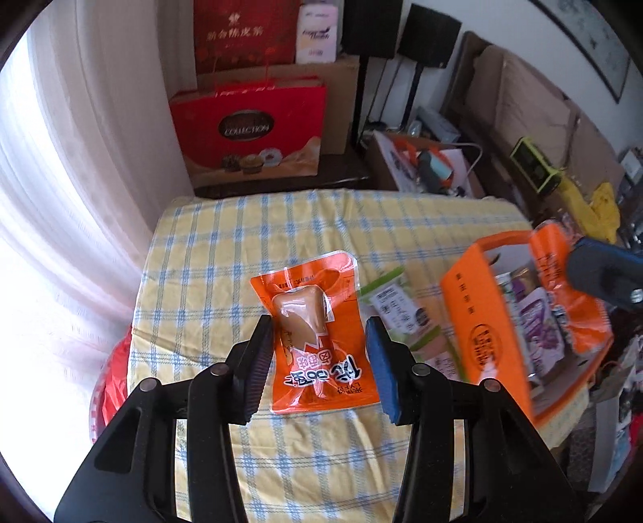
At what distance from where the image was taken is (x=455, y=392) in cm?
6.8

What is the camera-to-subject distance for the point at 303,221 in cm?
27.9

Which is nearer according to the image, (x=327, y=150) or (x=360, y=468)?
(x=360, y=468)

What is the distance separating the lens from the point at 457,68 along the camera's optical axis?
0.664m

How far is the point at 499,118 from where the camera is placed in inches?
24.21

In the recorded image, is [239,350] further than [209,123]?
No

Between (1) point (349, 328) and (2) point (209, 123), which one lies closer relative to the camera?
(1) point (349, 328)

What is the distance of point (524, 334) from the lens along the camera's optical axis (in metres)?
0.189

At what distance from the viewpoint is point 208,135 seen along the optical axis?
17.12 inches

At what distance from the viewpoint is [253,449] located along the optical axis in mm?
153

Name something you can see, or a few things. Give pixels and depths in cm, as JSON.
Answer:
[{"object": "orange plastic snack packet", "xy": [311, 334], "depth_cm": 11.2}]

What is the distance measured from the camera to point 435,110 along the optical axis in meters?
0.864

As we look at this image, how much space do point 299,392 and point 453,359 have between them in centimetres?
16.9

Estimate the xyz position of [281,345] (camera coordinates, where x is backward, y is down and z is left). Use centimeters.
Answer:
(-11.5, 4.2, 1.9)

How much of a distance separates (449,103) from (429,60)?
299mm

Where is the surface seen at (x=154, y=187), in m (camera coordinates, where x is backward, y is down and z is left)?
(-0.294, -0.105, 0.242)

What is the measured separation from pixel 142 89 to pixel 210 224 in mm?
223

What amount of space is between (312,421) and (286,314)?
117 mm
